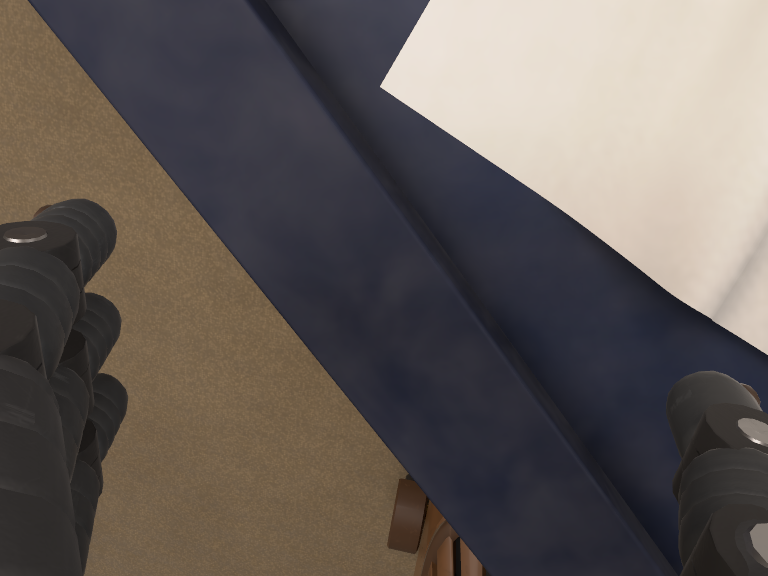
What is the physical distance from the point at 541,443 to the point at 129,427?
3.927 feet

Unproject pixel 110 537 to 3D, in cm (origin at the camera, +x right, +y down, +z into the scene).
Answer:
(-65.1, 59.4, 132.2)

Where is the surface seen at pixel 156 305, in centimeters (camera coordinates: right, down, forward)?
(-44.9, 3.5, 109.7)

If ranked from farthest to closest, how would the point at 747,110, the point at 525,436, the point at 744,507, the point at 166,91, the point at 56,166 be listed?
the point at 56,166, the point at 525,436, the point at 166,91, the point at 747,110, the point at 744,507

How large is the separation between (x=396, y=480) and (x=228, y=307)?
1.613ft

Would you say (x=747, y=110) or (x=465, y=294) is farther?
(x=465, y=294)

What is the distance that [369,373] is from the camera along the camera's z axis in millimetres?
207

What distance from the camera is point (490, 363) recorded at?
19.9cm

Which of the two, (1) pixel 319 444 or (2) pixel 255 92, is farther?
(1) pixel 319 444

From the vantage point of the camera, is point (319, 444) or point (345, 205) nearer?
point (345, 205)

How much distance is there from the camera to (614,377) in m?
0.220

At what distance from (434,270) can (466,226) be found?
2.9 centimetres

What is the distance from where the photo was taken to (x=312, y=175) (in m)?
0.186

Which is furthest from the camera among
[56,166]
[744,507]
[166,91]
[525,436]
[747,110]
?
[56,166]

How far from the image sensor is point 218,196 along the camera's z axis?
0.635 feet

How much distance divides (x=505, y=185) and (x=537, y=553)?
146 millimetres

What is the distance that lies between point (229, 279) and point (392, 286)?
90.9cm

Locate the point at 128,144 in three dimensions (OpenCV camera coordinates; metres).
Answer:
(-0.458, -0.257, 0.997)

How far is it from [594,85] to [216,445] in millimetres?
1161

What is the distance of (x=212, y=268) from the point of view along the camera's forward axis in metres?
1.052

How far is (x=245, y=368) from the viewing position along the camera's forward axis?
111.4 cm

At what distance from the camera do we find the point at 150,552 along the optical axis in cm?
131.9

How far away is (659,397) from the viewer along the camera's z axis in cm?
22.0
